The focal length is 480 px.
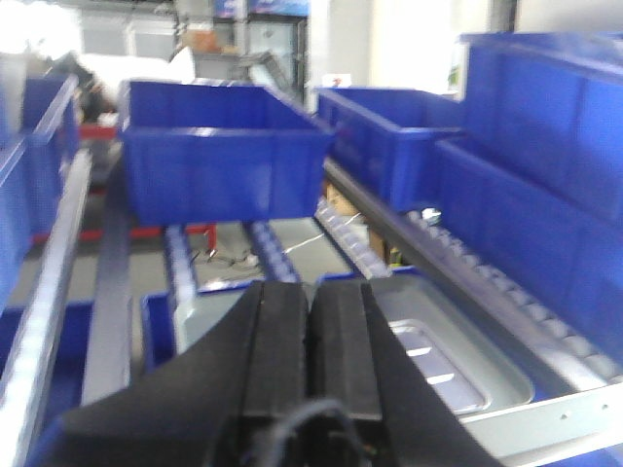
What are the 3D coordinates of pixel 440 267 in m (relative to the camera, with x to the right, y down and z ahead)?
(0.217, 0.086, 0.743)

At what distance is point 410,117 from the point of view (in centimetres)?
125.4

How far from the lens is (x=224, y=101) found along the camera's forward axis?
1155mm

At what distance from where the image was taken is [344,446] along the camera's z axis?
2.91 inches

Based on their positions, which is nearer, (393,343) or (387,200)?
(393,343)

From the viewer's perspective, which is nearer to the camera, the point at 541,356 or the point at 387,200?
the point at 541,356

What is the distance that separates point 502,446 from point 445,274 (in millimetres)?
281

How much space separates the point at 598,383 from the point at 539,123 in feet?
1.133

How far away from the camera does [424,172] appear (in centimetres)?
90.7

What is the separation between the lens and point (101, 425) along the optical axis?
6.1 centimetres

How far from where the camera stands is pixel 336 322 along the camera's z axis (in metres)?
0.099

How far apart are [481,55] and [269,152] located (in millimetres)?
386

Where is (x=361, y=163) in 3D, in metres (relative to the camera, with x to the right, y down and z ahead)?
(0.132, -0.101, 1.024)

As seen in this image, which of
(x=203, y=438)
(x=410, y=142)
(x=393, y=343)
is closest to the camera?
(x=203, y=438)

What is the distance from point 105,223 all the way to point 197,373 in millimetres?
800

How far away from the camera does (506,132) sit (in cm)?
75.4

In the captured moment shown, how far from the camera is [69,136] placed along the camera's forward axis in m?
1.015

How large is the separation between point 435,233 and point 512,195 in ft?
0.542

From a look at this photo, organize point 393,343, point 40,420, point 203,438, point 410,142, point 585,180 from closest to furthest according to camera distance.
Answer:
1. point 203,438
2. point 393,343
3. point 40,420
4. point 585,180
5. point 410,142

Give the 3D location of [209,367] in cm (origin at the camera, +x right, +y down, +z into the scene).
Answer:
(-1.5, 2.6, 8.2)

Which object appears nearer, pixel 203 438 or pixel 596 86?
pixel 203 438

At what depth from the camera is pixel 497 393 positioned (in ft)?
1.778

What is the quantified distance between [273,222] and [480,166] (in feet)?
1.274
